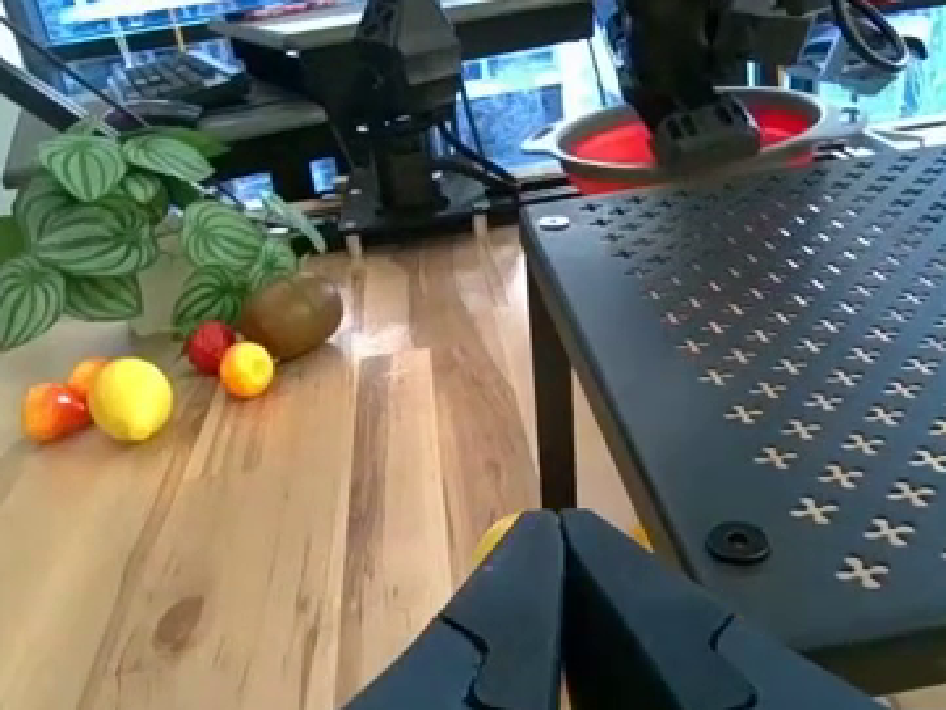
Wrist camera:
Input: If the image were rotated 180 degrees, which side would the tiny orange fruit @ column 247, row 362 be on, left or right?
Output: right
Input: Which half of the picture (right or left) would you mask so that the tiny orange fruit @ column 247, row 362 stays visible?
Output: right
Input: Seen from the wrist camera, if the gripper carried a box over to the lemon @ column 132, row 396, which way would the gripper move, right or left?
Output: left
